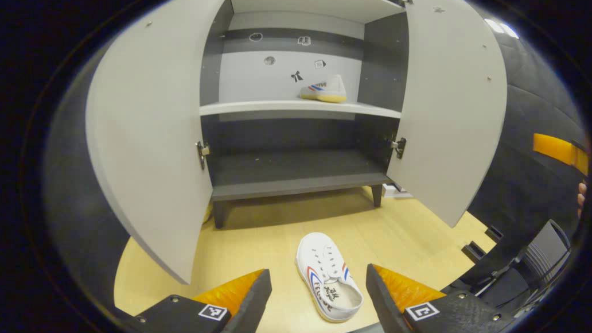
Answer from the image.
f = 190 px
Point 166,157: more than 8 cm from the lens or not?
Yes.
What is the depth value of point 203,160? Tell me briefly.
Roughly 34.1 cm.
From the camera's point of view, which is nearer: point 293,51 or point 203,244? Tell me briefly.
Closer: point 203,244
